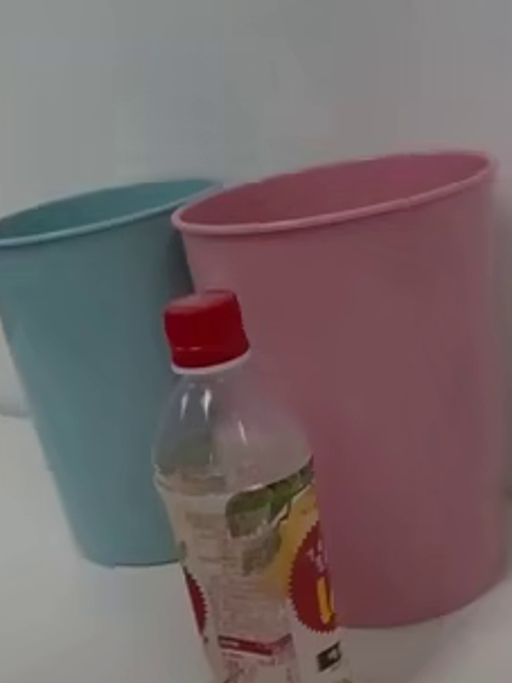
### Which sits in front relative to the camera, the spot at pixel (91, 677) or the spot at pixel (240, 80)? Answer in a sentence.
The spot at pixel (91, 677) sits closer.

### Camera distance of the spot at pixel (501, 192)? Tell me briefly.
20.3 inches, roughly.

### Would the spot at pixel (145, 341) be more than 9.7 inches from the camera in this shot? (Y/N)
Y

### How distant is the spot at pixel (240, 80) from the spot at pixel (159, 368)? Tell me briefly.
About 7.8 inches apart.

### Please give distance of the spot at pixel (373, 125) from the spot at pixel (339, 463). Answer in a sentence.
I'd say 8.6 inches.

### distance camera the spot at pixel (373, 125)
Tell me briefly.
Roughly 21.6 inches.

